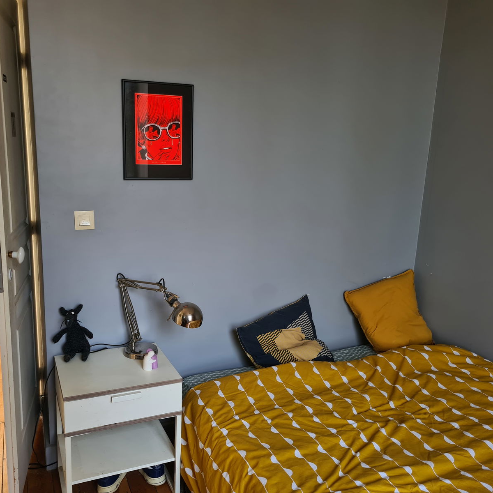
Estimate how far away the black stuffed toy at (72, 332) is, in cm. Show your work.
Edges: (82, 304), (82, 360)
Real span ≈ 24.1 cm
Span in pixels = 360 − 304 = 56 px
Focal length ≈ 490 px
Depth = focal length × real span ÷ span in pixels = 490 × 24.1 ÷ 56 = 210.9 cm
